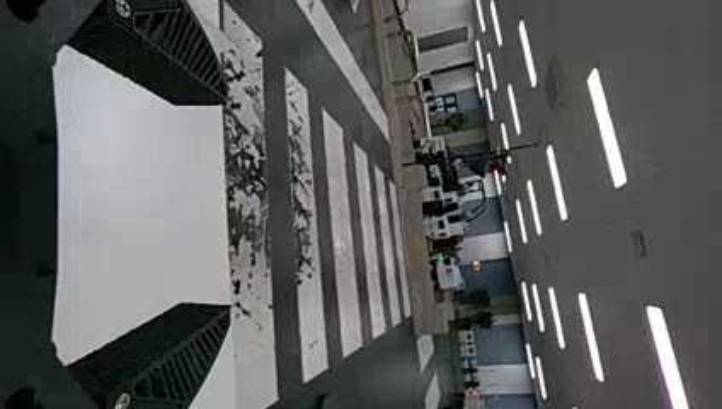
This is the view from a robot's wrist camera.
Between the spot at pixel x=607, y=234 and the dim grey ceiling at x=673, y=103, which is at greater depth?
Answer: the spot at pixel x=607, y=234
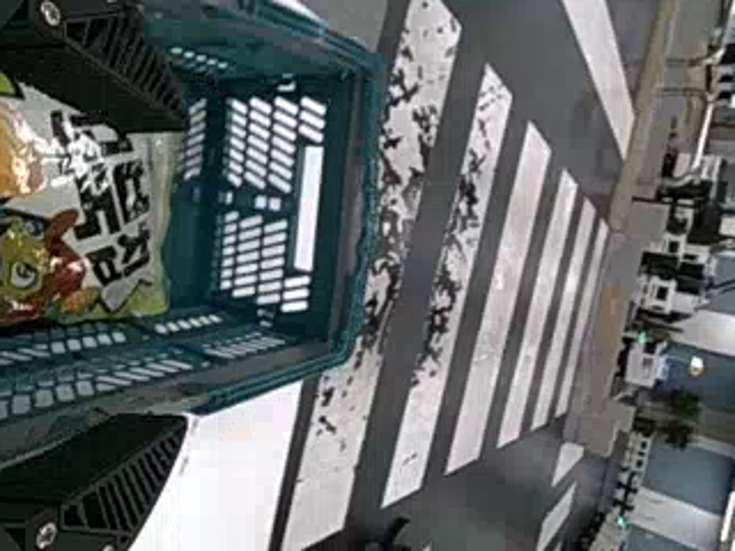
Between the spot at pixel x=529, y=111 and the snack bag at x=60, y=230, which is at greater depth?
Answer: the spot at pixel x=529, y=111
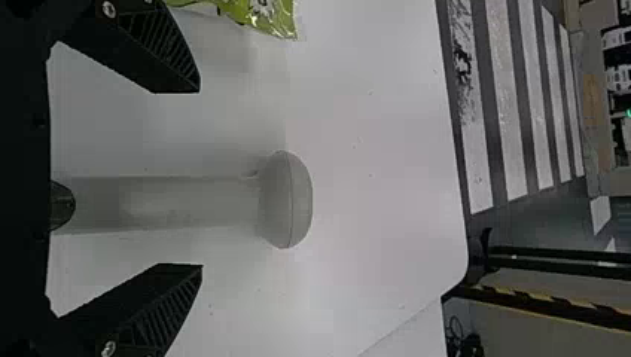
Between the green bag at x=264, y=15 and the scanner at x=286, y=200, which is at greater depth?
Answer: the green bag
